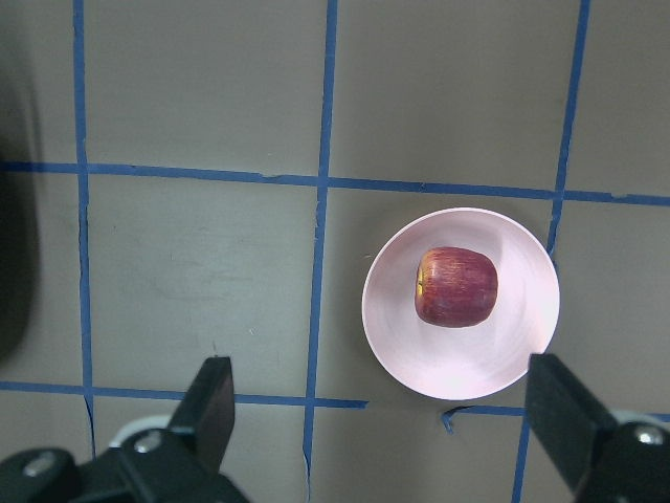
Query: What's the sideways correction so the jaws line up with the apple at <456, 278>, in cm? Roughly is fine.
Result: 8 centimetres to the right.
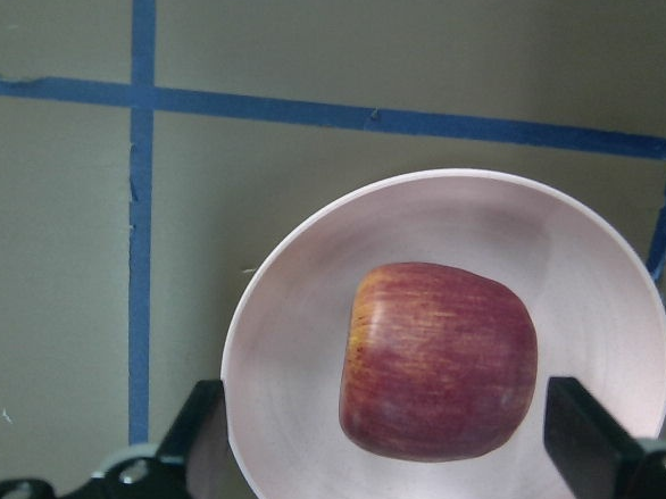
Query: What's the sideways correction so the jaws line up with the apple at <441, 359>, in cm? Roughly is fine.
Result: 2 centimetres to the right.
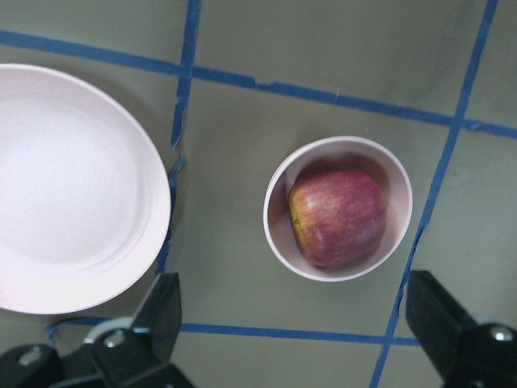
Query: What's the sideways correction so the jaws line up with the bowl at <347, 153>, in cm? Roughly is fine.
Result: 5 centimetres to the right.
